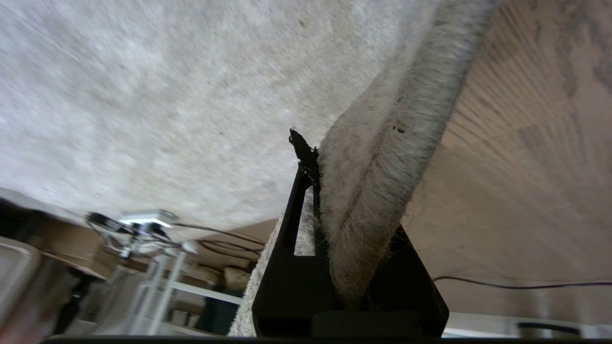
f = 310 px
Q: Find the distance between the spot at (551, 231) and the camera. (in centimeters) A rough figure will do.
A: Roughly 47 cm.
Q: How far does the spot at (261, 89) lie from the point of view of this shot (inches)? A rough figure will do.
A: Close to 12 in.
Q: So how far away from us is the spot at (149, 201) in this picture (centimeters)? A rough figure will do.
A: It's roughly 80 cm from the lens.
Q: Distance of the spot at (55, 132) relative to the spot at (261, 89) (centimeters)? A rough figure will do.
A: My estimate is 45 cm.
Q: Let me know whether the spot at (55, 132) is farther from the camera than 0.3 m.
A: yes
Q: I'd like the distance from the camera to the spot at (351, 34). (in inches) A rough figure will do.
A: Around 9 in.
